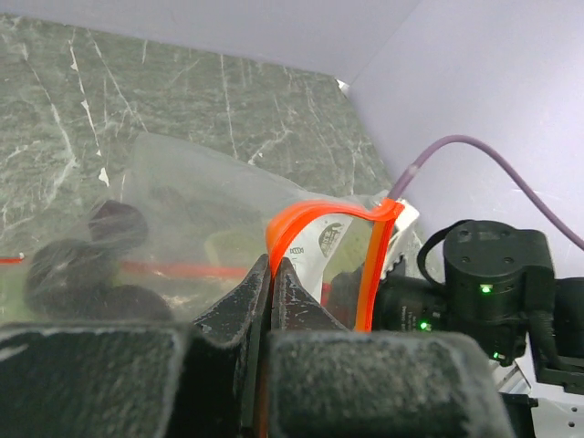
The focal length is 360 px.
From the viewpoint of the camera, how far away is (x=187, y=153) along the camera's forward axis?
51.5 centimetres

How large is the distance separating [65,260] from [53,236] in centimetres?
5.1

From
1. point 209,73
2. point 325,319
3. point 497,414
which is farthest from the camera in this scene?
point 209,73

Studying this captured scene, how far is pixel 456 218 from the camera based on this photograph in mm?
768

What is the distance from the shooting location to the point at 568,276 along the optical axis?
0.62m

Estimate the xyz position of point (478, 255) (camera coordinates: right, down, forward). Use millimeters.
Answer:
(134, 25, 253)

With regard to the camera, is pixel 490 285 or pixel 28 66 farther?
pixel 28 66

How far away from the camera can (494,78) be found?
2.228ft

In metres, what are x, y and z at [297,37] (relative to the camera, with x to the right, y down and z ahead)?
(0.015, -0.392, 0.757)

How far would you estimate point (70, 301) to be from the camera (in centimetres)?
33.0

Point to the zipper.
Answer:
(315, 213)

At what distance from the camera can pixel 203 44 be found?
0.69m

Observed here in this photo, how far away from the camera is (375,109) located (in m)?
0.90

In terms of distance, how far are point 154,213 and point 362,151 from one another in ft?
1.71

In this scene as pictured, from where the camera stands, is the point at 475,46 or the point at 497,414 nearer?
the point at 497,414

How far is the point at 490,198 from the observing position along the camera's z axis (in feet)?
2.33

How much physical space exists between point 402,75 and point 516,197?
14.72 inches

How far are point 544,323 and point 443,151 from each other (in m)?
0.58
